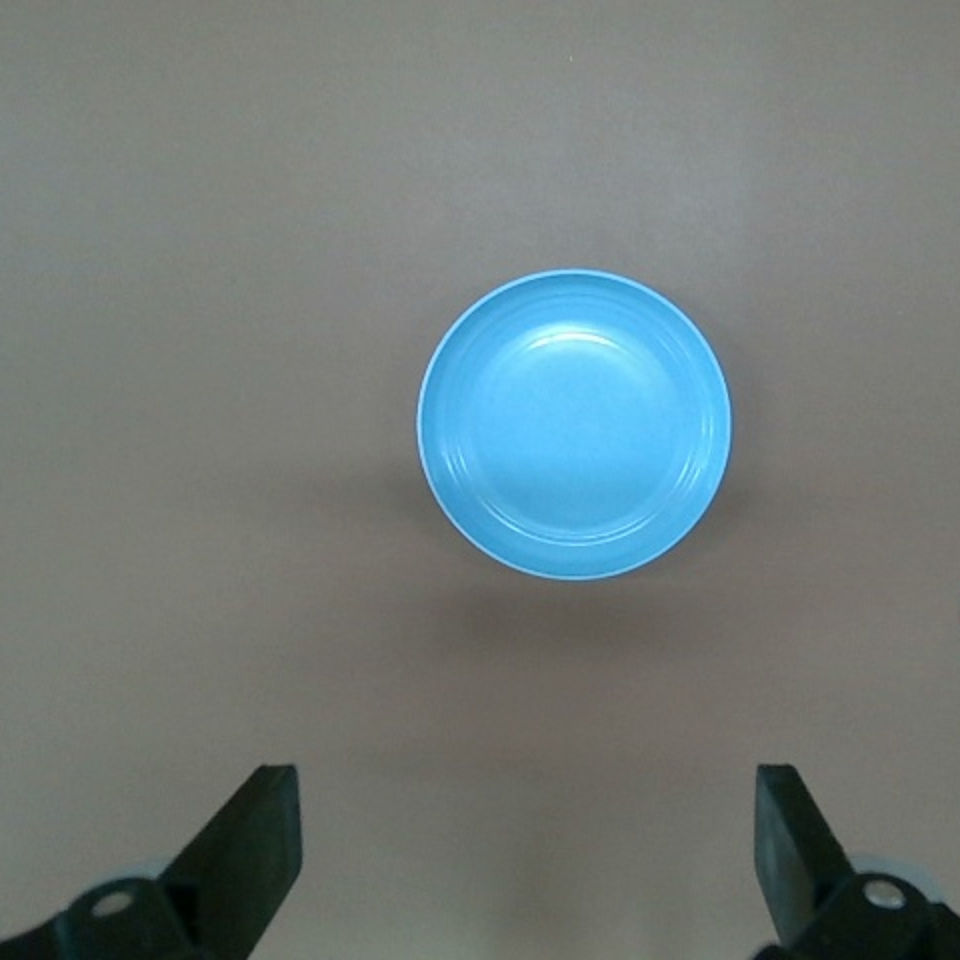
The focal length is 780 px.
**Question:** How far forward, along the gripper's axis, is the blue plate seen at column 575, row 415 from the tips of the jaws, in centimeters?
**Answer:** ~35.3 cm.

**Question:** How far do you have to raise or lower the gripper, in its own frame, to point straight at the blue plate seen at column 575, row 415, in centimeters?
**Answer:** 8.0 cm up.

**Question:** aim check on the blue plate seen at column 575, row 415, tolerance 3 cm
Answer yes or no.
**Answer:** No.

